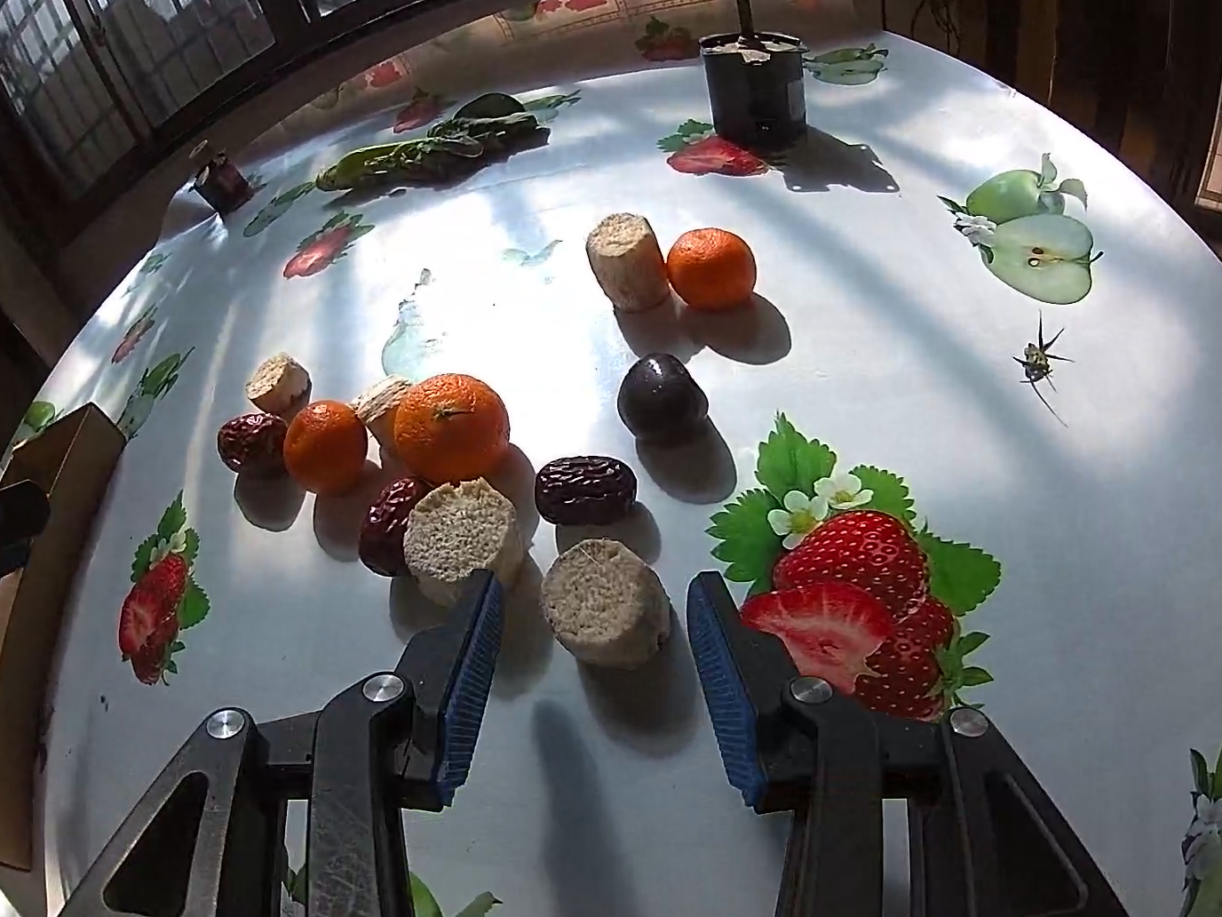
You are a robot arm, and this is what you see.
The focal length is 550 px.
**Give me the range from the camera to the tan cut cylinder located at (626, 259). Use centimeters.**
18.2 centimeters

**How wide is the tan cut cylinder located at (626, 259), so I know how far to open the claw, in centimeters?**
2.5 centimeters

